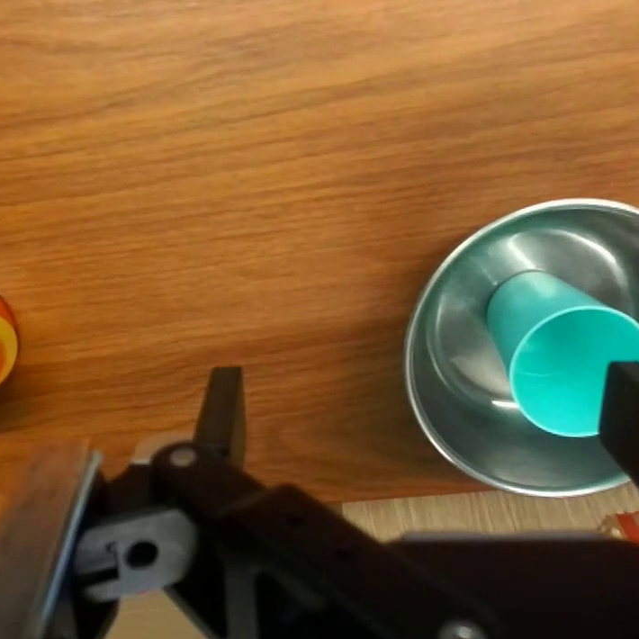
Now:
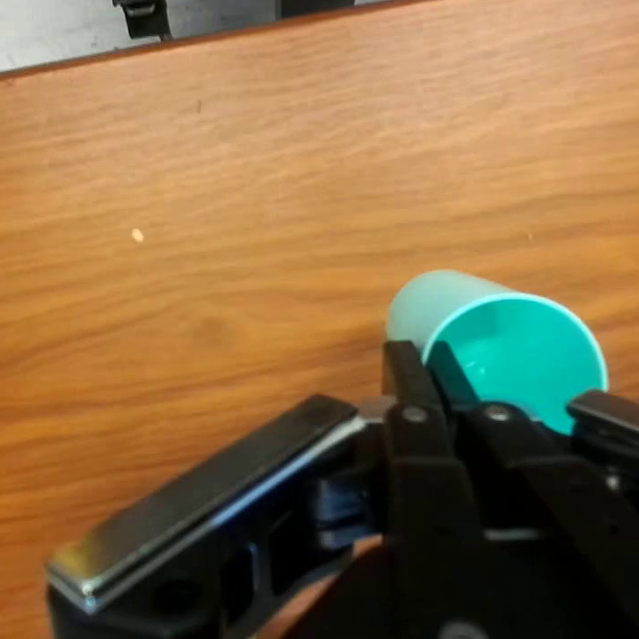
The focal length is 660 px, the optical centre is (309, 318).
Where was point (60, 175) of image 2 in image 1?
out of view
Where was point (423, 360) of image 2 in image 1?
on the gripper
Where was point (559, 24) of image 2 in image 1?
out of view
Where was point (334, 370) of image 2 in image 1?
[76, 129]
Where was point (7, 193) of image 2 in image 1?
out of view
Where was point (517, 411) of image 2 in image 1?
on the gripper
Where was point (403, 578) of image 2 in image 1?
on the gripper
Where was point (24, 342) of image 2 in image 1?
out of view
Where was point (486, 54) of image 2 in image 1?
out of view
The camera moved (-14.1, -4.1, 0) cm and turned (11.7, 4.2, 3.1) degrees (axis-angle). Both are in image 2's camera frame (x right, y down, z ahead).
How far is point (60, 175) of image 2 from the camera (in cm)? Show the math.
In image 1: out of view, so can't triangulate
Estimated depth ≈ 29.3 cm
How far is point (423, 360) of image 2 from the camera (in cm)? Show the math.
In image 1: it moves with the camera, so can't triangulate
Estimated depth ≈ 15.6 cm
